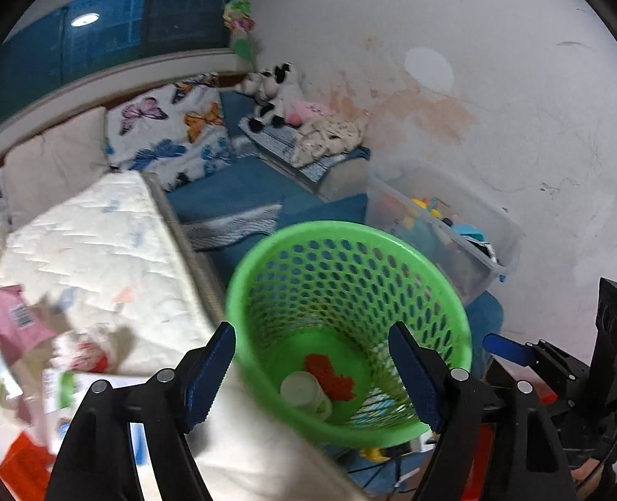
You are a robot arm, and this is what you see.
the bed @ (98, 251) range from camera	0.250 m
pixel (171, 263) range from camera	0.256 m
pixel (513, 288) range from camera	0.619 m
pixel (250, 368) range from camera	0.178 m
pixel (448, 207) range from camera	0.734 m
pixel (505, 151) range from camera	0.516 m
